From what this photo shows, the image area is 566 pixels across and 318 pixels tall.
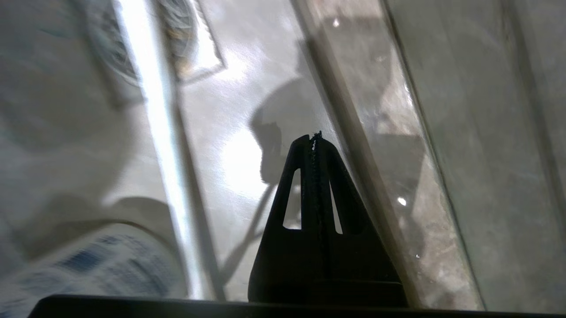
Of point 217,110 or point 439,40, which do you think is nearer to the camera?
point 439,40

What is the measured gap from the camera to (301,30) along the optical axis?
22.5 cm

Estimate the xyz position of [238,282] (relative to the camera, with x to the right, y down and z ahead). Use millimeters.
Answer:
(-42, 111, 261)

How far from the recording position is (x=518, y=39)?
20.9cm

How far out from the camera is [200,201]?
0.825 ft

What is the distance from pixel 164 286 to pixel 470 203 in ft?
0.753

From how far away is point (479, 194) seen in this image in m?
0.191

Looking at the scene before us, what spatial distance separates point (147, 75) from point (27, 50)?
0.373 ft

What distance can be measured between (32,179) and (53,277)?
0.439 feet

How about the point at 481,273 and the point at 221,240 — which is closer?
the point at 481,273

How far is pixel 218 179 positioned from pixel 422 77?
17.4 centimetres

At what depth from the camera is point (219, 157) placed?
24.5 cm

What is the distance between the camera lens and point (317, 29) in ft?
0.599

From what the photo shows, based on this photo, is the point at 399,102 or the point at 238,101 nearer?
the point at 399,102

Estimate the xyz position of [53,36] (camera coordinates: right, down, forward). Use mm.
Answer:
(-193, -103, 237)

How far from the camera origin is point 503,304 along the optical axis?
20.1 cm

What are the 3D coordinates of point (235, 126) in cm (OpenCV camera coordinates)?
(-4.1, -2.8, 24.1)

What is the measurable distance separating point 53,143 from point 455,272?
340 mm

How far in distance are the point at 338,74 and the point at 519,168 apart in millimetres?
168

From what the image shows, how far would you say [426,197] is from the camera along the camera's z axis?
0.193 metres

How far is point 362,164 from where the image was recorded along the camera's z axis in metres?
0.200
